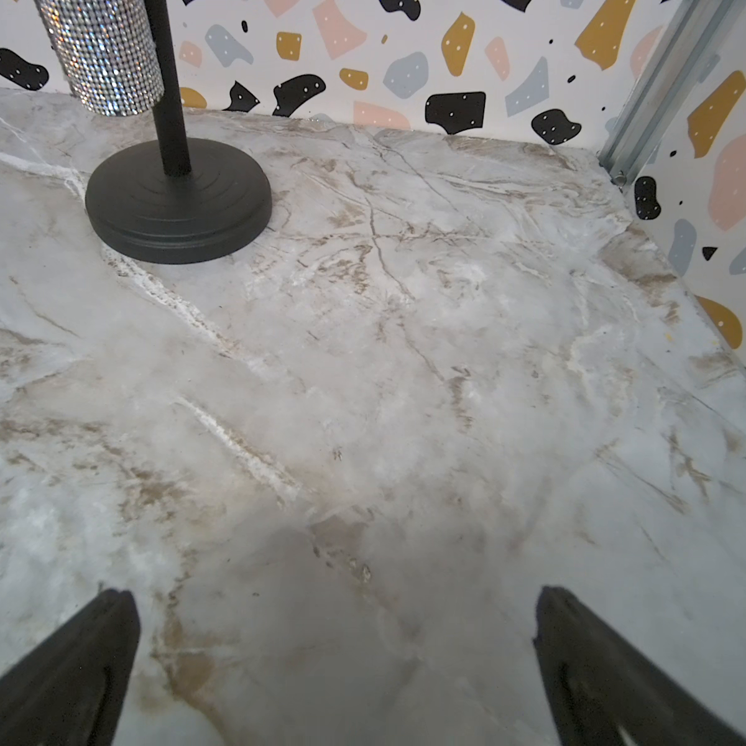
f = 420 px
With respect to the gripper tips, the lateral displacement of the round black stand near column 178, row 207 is 9.4 centimeters left.
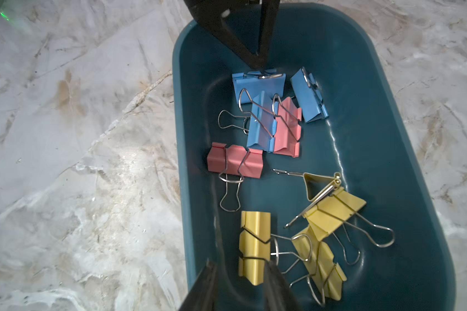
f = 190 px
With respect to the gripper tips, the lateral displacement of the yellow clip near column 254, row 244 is 1.0 centimeters right.
